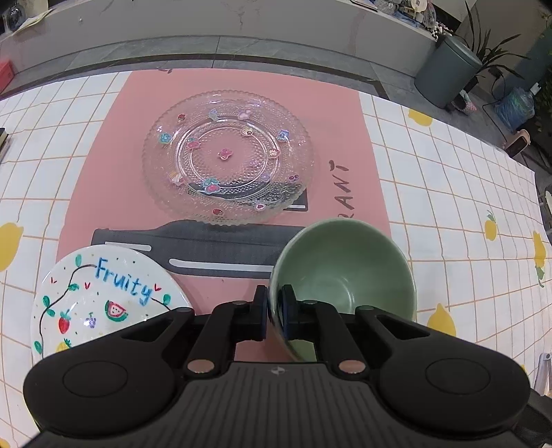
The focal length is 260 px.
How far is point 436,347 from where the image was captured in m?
0.060

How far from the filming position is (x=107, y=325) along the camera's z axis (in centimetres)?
14.1

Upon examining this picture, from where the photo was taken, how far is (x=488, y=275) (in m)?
0.234

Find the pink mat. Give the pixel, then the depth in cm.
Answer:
[114,138], 20.1 cm

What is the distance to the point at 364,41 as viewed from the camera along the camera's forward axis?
0.973 meters

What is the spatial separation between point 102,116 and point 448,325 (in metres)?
0.412

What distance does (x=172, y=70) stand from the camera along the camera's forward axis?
0.815 feet

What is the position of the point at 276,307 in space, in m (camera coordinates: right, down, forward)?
(0.000, 0.040, 0.129)

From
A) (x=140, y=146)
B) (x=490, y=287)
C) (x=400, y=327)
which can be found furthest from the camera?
(x=490, y=287)

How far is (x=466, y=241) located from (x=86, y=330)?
377mm

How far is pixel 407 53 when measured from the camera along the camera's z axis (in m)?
0.995

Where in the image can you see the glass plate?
[228, 159]

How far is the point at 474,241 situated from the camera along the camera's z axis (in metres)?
0.246

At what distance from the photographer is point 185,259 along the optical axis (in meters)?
0.177

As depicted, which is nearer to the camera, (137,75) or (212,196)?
(212,196)

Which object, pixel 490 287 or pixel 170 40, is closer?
pixel 490 287

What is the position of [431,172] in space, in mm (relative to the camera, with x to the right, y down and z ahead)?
(187, -70, 268)

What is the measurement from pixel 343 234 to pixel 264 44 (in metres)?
1.177

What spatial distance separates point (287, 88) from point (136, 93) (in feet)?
0.566
